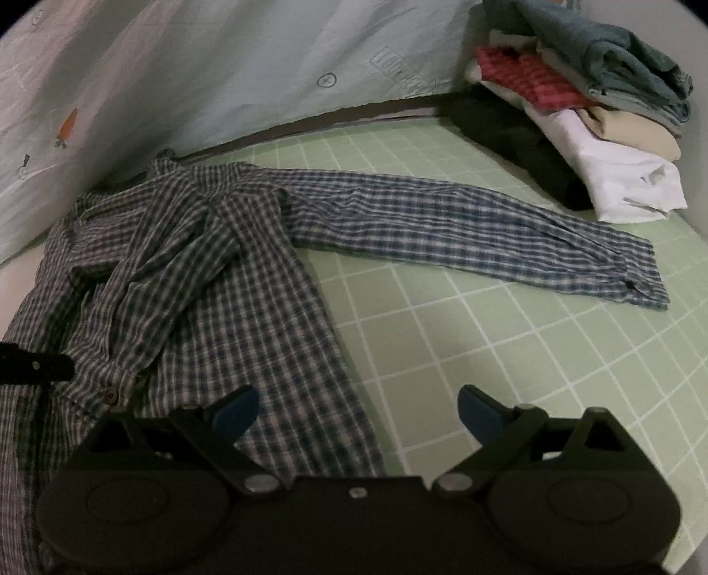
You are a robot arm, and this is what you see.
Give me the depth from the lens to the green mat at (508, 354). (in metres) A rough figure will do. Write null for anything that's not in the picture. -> 0.20m from the camera.
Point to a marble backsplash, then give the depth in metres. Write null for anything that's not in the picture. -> null
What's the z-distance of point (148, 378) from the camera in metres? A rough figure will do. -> 0.19m or so.
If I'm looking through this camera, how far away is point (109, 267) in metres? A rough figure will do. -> Its depth is about 0.25m.
